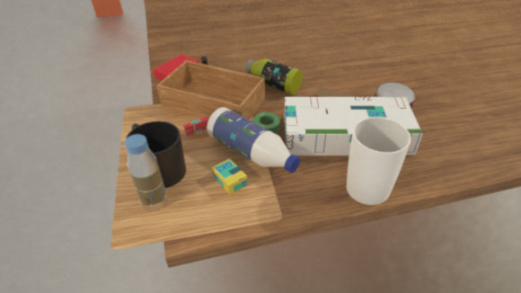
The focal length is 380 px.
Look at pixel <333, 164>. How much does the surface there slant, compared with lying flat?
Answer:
0 deg.
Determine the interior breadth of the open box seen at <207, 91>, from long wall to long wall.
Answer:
10.7 cm.
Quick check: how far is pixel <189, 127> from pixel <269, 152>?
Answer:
19.1 cm.
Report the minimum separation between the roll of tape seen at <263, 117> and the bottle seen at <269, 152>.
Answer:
2.1 cm.
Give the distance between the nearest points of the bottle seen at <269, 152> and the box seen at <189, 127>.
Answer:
3.3 cm.
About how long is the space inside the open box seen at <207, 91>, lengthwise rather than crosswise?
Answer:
18.5 cm.
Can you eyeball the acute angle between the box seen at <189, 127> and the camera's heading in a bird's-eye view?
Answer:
58 deg.
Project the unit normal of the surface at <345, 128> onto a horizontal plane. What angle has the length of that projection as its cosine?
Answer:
90 deg.
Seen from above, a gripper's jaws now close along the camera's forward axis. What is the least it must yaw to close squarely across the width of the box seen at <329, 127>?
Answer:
1 deg.
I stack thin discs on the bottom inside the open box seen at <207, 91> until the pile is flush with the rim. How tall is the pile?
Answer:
4.9 cm.
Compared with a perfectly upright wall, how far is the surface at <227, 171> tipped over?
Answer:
90 deg.
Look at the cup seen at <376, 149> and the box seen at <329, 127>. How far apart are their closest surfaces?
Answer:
4.4 cm.
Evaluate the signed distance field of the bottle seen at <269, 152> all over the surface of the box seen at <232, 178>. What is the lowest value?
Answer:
2.4 cm.
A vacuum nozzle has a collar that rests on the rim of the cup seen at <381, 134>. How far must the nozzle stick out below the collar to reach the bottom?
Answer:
11.7 cm.
